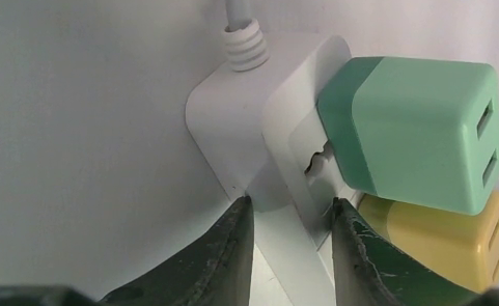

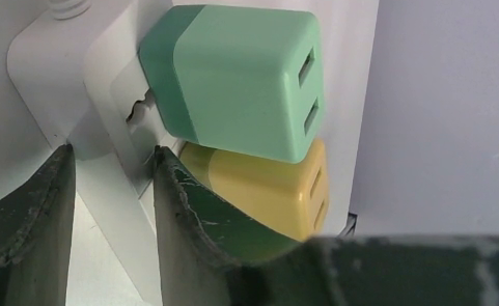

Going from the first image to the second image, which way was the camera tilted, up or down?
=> down
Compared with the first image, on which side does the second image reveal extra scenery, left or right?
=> right
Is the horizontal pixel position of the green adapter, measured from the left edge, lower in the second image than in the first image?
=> yes
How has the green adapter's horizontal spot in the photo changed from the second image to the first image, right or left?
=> right
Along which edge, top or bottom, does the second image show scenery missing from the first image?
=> bottom
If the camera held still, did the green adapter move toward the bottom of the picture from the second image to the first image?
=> yes
